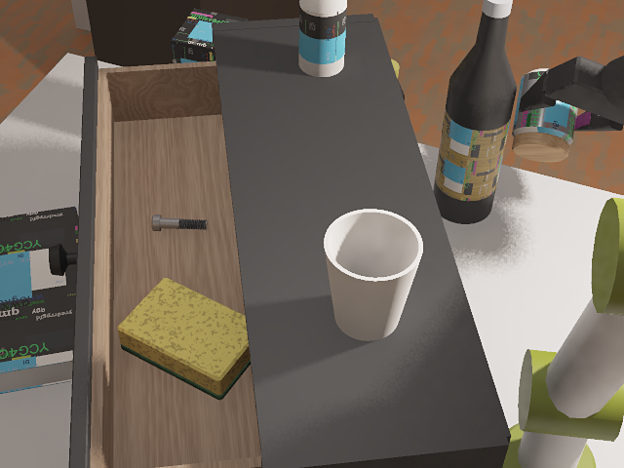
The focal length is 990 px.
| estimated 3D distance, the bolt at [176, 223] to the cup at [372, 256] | 10 in |
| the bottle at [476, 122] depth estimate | 44 in |
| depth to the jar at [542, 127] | 45 in |
